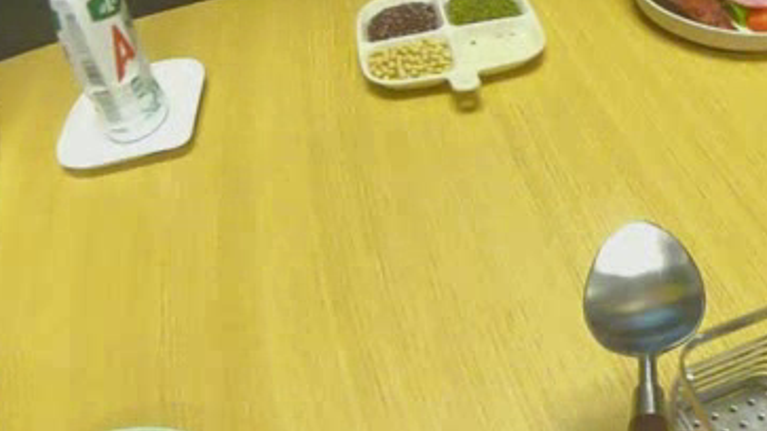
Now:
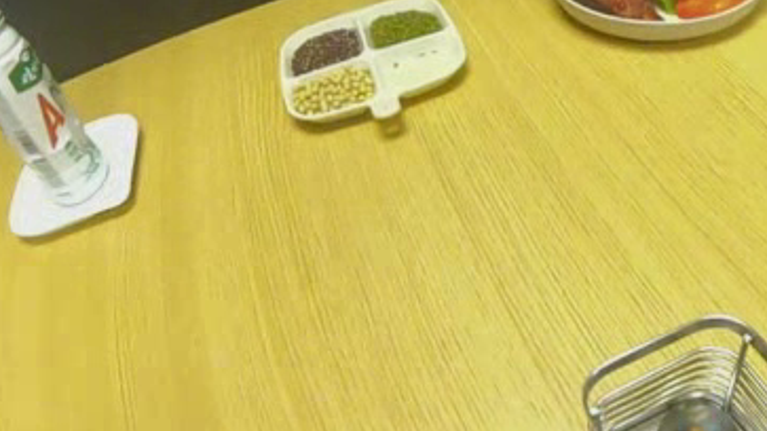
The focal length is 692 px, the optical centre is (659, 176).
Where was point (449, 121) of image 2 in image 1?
[524, 102]
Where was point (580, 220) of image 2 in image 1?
[650, 210]
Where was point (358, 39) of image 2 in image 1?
[436, 13]
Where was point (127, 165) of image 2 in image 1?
[190, 109]
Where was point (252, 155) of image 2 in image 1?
[322, 113]
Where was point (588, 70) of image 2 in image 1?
[661, 69]
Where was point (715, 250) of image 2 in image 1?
out of view
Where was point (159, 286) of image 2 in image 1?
[212, 232]
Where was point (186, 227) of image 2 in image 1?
[248, 176]
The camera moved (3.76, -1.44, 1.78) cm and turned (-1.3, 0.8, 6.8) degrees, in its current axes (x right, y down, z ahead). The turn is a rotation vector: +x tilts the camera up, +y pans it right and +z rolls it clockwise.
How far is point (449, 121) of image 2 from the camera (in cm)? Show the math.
In image 1: (524, 102)
Lens distortion: too large to triangulate
Depth ~ 48.0 cm
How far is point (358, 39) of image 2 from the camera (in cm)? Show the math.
In image 1: (436, 13)
Lens distortion: too large to triangulate
Depth ~ 54.6 cm
